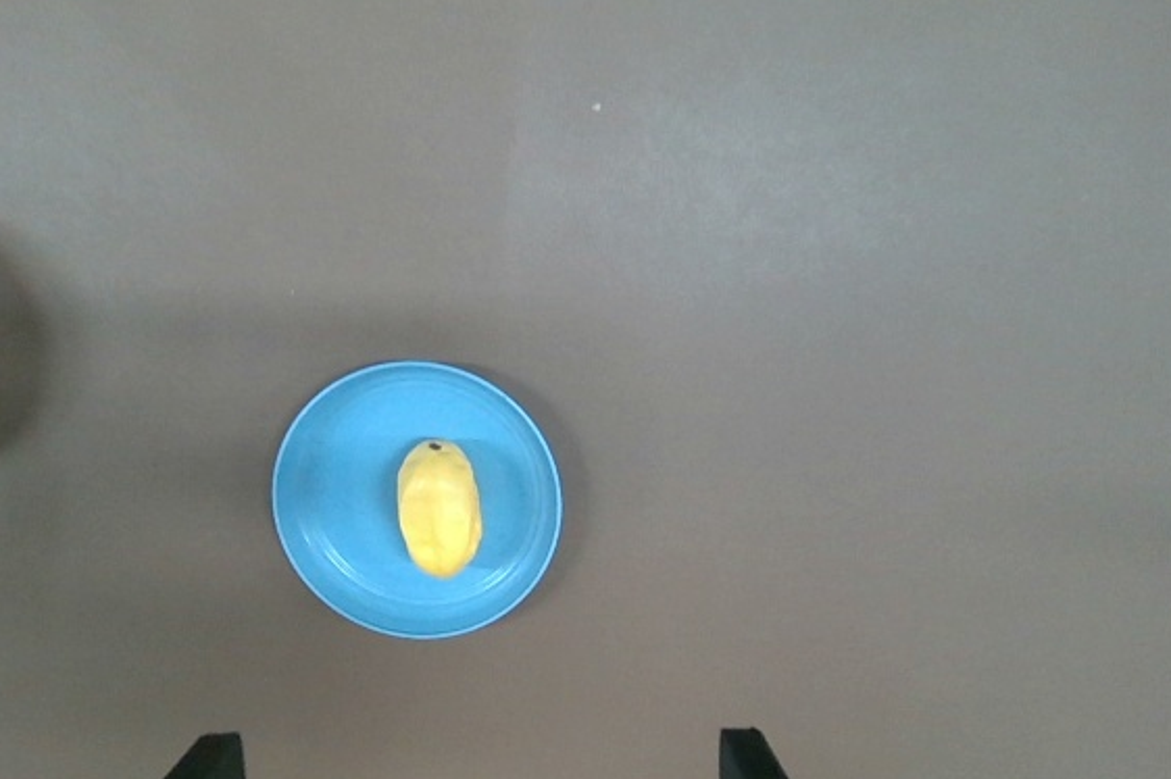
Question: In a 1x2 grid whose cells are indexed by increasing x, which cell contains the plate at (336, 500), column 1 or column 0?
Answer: column 0

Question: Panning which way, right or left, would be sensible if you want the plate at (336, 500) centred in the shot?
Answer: left

